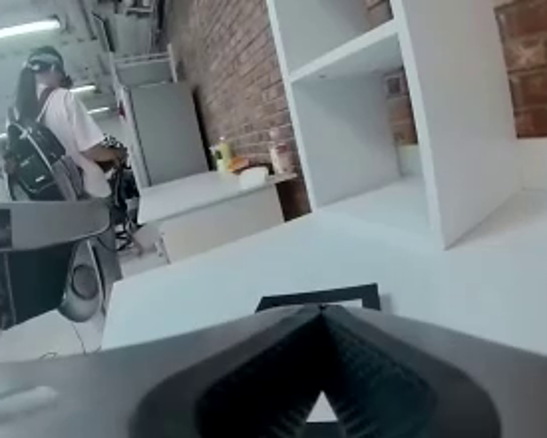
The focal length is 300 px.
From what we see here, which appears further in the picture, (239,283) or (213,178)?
(213,178)

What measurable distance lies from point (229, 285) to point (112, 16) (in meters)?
3.811

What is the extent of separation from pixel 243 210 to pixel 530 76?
976 millimetres

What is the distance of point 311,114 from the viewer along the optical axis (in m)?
0.496

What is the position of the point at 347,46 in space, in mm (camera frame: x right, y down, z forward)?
(87, -209, 317)

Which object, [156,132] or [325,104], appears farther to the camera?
[156,132]

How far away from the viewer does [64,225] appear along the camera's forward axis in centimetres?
20.2

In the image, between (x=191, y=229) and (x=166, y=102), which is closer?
(x=191, y=229)

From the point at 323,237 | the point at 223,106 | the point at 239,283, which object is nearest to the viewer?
the point at 239,283

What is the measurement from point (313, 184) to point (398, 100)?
1.085 feet

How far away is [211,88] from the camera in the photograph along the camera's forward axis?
1965 mm

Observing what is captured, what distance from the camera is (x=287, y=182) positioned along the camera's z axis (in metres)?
1.327

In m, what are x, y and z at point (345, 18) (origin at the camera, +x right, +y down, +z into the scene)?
(0.132, -0.387, 0.486)

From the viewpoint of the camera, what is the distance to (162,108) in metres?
2.252

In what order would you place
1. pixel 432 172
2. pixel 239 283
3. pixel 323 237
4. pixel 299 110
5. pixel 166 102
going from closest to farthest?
pixel 432 172
pixel 239 283
pixel 323 237
pixel 299 110
pixel 166 102

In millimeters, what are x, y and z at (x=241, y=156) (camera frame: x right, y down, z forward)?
(-200, -378, 1816)

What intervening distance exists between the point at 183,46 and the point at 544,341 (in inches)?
114.82

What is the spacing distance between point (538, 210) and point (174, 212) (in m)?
1.018

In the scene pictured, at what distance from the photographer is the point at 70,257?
22.1 cm

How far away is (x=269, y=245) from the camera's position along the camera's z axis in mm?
465

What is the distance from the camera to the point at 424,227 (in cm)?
36.0

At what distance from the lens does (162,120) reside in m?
2.263

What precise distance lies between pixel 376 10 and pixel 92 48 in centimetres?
421.9
